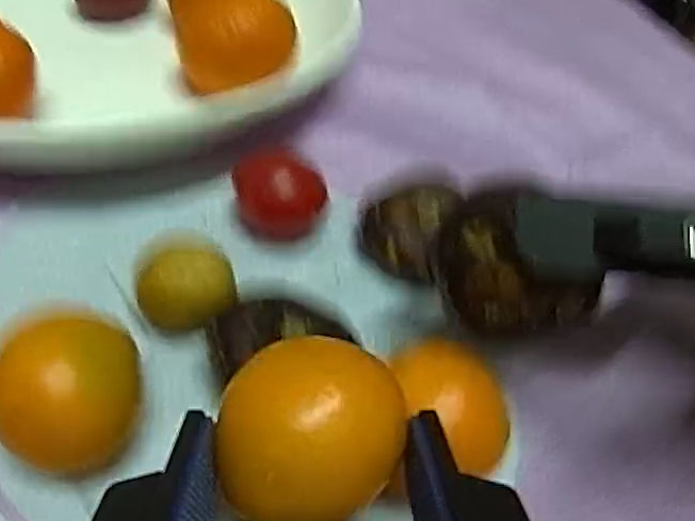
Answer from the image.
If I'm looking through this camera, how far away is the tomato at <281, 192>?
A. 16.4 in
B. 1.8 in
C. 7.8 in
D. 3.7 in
C. 7.8 in
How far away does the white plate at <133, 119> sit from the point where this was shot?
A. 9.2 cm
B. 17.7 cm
B. 17.7 cm
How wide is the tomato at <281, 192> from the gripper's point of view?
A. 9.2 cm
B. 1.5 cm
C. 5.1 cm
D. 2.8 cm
D. 2.8 cm
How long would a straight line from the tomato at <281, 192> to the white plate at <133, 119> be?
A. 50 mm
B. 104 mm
A. 50 mm
